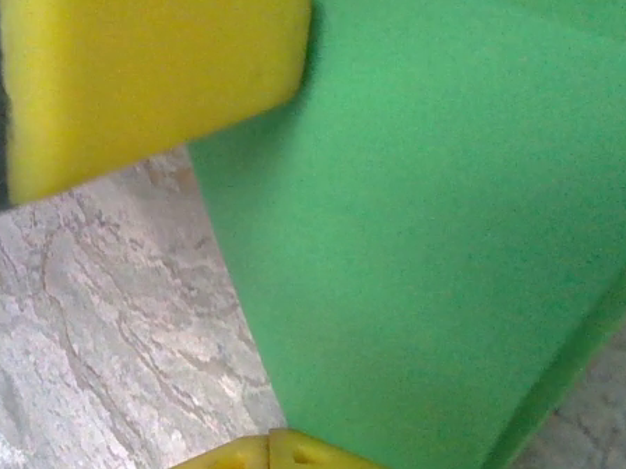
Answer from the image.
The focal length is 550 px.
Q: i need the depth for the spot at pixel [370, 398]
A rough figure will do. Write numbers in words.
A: eight centimetres
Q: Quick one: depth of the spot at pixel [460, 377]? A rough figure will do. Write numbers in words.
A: seven centimetres
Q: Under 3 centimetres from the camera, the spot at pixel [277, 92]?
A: no
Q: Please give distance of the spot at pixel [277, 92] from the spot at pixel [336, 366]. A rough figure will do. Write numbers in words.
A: four centimetres
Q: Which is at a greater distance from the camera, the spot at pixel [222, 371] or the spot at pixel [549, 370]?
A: the spot at pixel [222, 371]
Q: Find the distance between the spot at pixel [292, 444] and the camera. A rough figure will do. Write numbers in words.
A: eight centimetres
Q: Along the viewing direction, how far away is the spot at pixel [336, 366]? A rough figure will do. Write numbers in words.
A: eight centimetres
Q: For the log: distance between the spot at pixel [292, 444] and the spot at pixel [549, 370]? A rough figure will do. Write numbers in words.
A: four centimetres
